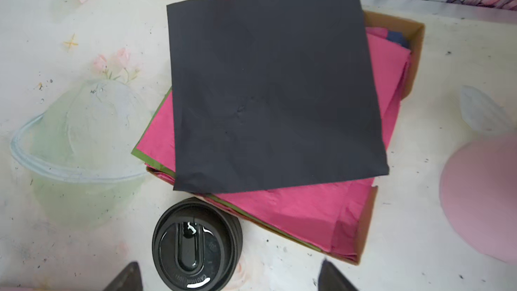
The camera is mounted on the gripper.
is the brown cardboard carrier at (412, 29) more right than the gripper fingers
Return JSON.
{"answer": true}

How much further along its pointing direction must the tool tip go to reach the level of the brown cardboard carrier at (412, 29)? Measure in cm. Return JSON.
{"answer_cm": 17.5}

